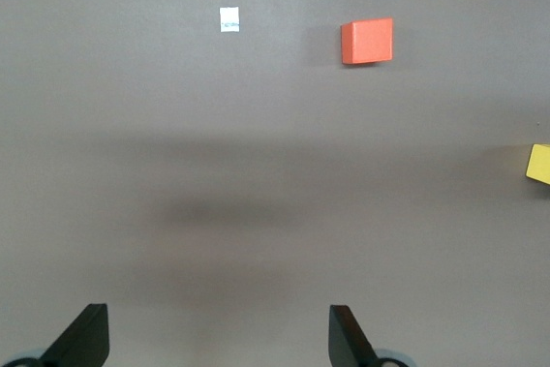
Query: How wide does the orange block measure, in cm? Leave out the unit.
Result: 6.0
